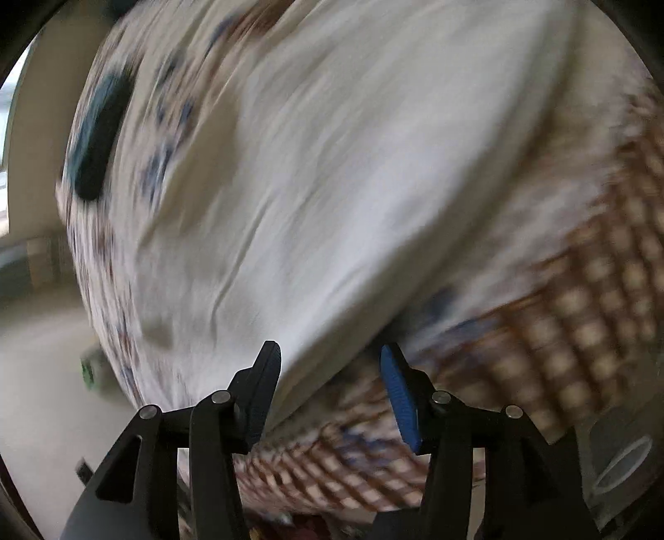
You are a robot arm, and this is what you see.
How far is the spot at (438, 475) from where the picture was taken? Give it in centimeters. 4.5
